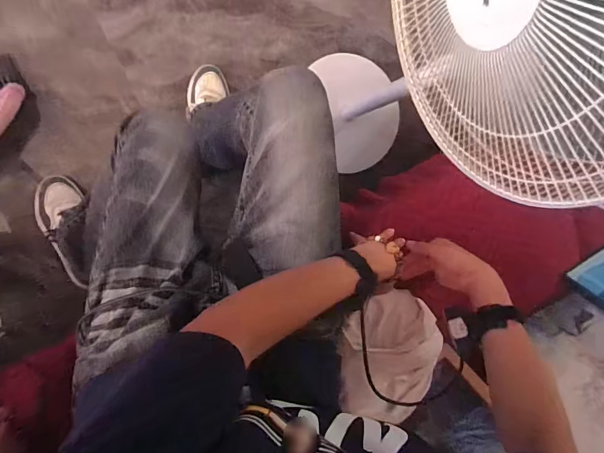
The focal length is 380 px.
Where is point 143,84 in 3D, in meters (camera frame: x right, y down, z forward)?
(-0.395, -0.353, 0.945)

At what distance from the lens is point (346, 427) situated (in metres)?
0.389

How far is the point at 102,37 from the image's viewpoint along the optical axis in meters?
0.901

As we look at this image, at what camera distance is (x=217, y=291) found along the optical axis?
1.599 ft

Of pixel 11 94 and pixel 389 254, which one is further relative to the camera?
pixel 11 94

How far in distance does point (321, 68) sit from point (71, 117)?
638 millimetres

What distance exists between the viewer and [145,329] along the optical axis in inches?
17.56

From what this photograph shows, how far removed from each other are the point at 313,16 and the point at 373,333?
2.723ft

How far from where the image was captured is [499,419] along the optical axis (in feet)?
1.677

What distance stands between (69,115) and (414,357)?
36.47 inches

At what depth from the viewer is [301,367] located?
48.4 centimetres

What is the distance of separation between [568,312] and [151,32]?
1.126m

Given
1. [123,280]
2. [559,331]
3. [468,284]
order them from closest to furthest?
[123,280], [468,284], [559,331]

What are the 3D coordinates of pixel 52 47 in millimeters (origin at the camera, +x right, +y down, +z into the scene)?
(-574, -413, 873)

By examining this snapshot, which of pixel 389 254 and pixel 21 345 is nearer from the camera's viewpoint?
pixel 389 254

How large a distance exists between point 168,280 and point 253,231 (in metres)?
0.132

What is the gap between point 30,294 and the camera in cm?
93.1

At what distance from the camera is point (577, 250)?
772mm

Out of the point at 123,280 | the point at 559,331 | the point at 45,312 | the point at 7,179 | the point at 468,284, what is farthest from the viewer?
the point at 45,312

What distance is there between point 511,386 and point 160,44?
1.011 m

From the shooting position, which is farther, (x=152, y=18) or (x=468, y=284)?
(x=152, y=18)

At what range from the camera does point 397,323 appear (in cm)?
64.1

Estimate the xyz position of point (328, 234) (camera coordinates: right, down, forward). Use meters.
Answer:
(0.038, 0.012, 0.540)
